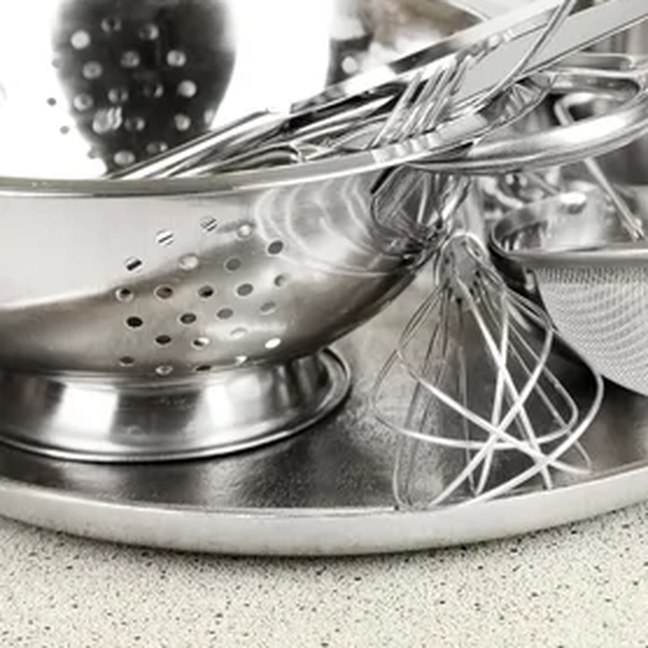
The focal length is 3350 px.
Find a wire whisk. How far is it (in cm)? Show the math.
Position in the image: (481, 390)
Opposite edges: (465, 229), (490, 497)
Size in the image = √((490 - 465)² + (497 - 229)²) = 269 px
Real size ≈ 9.0 cm
Depth = focal length · real size / size in the image = 3350 · 9.0 / 269 = 112.1 cm
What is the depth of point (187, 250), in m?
1.035
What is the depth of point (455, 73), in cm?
109.7
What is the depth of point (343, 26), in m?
1.215
